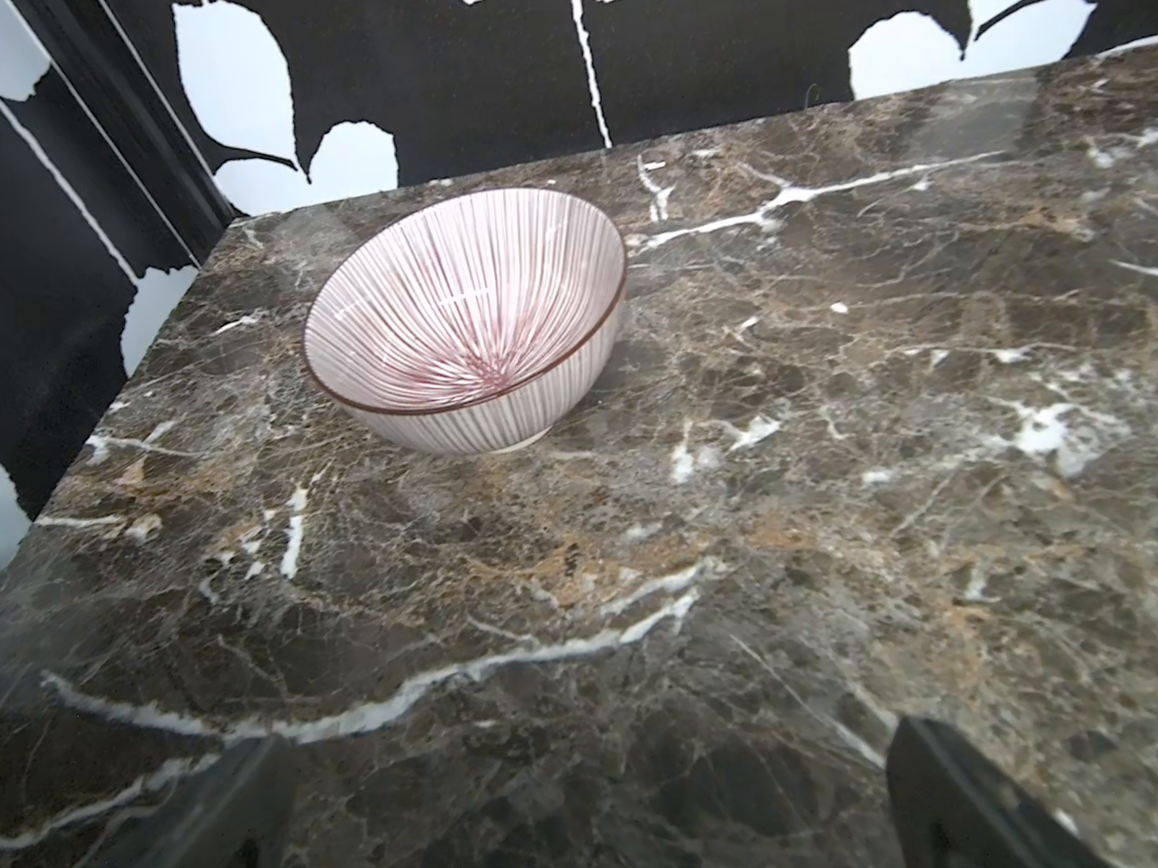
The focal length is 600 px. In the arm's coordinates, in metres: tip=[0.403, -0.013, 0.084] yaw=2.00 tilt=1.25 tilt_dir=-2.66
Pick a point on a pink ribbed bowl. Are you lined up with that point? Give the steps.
Pink ribbed bowl: at (459, 331)
Going straight down, the gripper lands at: (630, 864)
Gap right in the picture: about -0.057 m
Gap up in the picture: about 0.176 m
Picture right, in the arm's axes = (cos(yaw), sin(yaw)) = (cos(2.00), sin(2.00)) = (-0.416, 0.909)
Picture up, in the arm's axes = (-sin(yaw), cos(yaw)) = (-0.909, -0.416)
Move = gap right * picture right + gap up * picture up = -0.057 * (-0.416, 0.909) + 0.176 * (-0.909, -0.416) = (-0.136, -0.125) m
Goal = tip + move = (0.403, -0.013) + (-0.136, -0.125) = (0.267, -0.138) m
Length of the move = sqrt((-0.136)^2 + (-0.125)^2) = 0.185 m
Lined up (within 0.02 m)? 0.185 >= 0.02, so no
